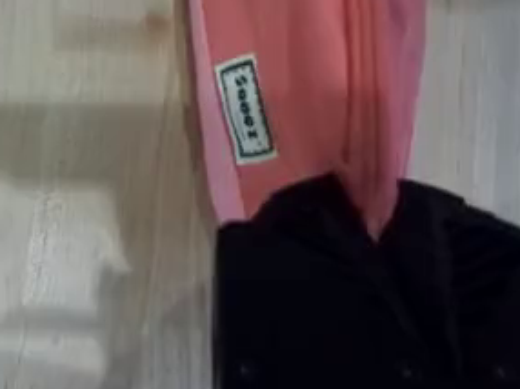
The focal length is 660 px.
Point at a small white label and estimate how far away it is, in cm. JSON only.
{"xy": [237, 80], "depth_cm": 21.0}
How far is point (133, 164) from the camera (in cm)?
26.6
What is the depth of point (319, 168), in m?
0.188
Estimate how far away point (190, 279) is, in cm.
26.6
